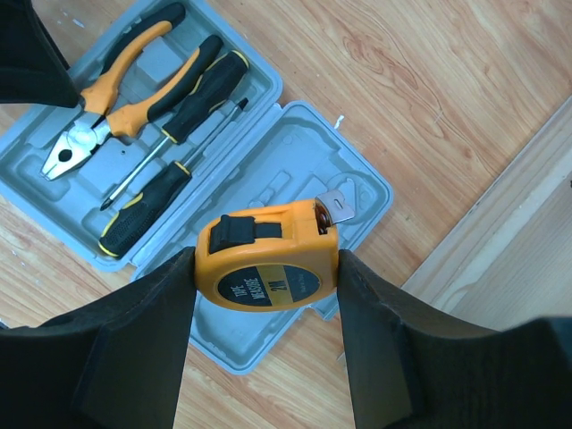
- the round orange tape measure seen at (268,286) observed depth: 14 cm
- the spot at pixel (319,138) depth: 30 cm
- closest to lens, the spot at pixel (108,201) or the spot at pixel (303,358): The spot at pixel (108,201)
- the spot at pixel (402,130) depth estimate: 32 cm
